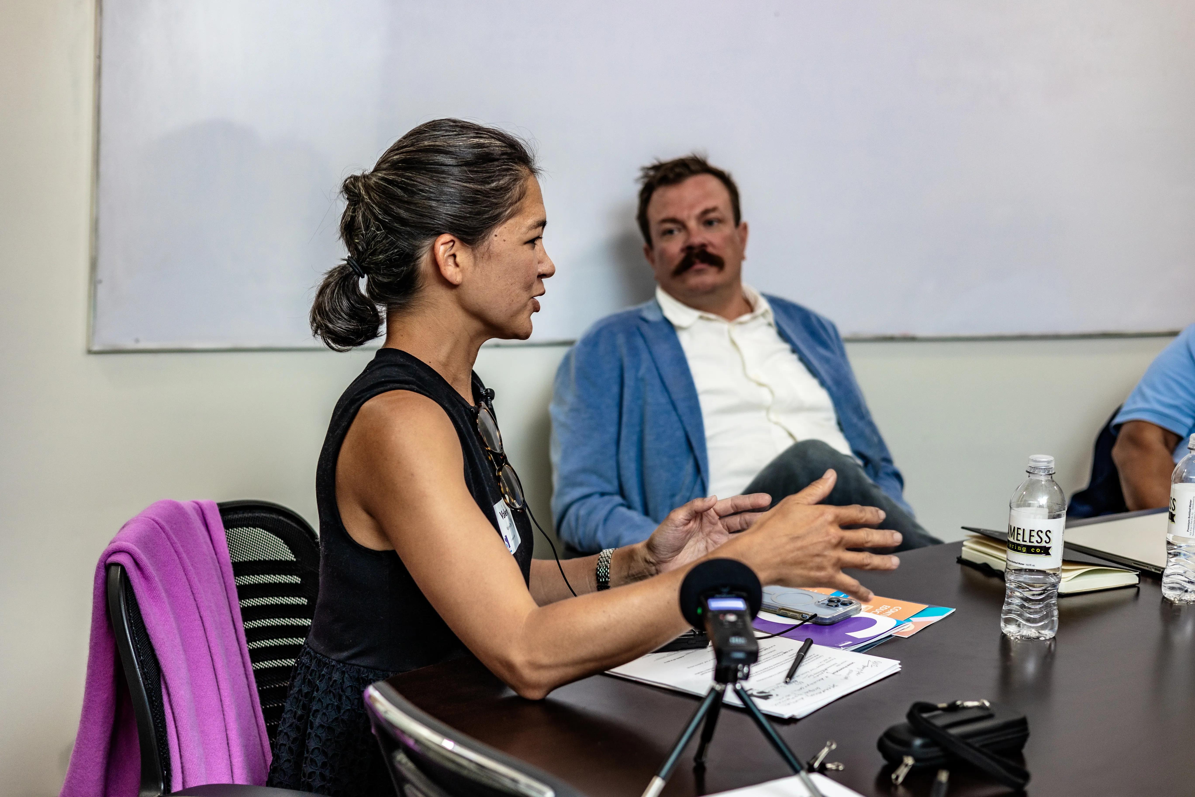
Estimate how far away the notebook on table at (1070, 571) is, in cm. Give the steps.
Edge pixels: (962, 544), (1137, 584)
Real size ≈ 25.7 cm
Size in pixels = √((1137 - 962)² + (584 - 544)²) = 180 px
Focal length ≈ 970 px
Depth = focal length · real size / size in pixels = 970 · 25.7 / 180 = 138.5 cm
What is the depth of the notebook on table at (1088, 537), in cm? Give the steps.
Edge pixels: (962, 527), (1165, 527)
Real size ≈ 34.3 cm
Size in pixels = 1165 - 962 = 203 px
Depth = focal length · real size / size in pixels = 970 · 34.3 / 203 = 163.9 cm
